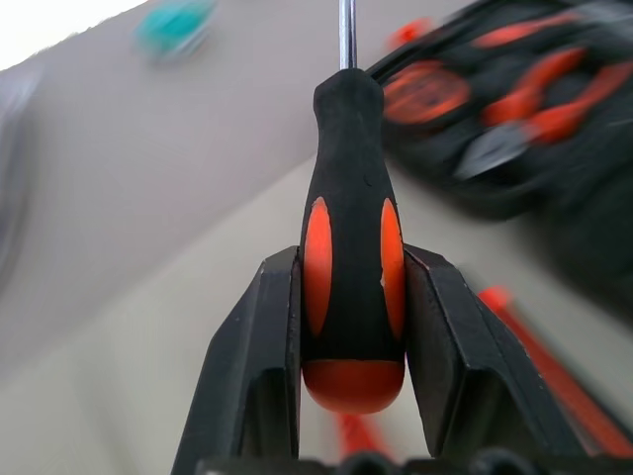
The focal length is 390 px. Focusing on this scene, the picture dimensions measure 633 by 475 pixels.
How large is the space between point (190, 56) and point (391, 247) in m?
0.387

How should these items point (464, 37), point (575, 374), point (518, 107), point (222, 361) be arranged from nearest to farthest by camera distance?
point (222, 361) → point (575, 374) → point (518, 107) → point (464, 37)

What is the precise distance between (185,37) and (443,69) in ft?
0.854

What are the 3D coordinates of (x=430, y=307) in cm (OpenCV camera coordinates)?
(2.0, 1.2, 6.8)

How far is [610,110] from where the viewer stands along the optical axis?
0.224 m

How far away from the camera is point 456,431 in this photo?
6.3cm

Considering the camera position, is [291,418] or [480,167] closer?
[291,418]

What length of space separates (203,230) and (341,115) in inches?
7.00

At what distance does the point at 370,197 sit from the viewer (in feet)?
0.273

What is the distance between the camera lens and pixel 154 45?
41.8 centimetres

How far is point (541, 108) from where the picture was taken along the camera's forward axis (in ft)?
0.758

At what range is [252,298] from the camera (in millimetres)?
70

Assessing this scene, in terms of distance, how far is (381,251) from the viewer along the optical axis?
80mm

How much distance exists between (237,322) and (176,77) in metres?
0.370

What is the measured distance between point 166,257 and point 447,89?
20.9 centimetres

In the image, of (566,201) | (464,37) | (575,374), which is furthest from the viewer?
(464,37)

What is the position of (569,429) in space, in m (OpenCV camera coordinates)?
(0.034, 0.026, 0.051)

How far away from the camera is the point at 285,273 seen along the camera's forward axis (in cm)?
7.4

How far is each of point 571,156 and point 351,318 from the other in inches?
7.52

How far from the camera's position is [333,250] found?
0.080 meters

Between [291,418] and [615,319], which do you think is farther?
[615,319]

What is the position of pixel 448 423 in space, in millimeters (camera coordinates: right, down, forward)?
(21, 30, 62)

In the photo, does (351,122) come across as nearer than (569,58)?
Yes
